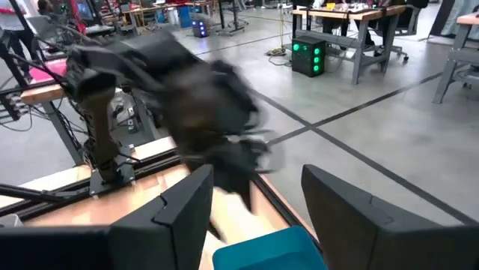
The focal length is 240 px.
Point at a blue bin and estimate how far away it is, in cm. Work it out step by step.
Location: (283, 250)
Edges: (223, 248), (316, 248)
Size in pixels = 316 - 223 = 93 px
Actual size ≈ 17.9 cm
Depth = focal length · actual size / size in pixels = 240 · 17.9 / 93 = 46.2 cm
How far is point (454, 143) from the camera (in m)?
2.034
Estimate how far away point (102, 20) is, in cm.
296.0
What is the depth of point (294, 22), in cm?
379.4
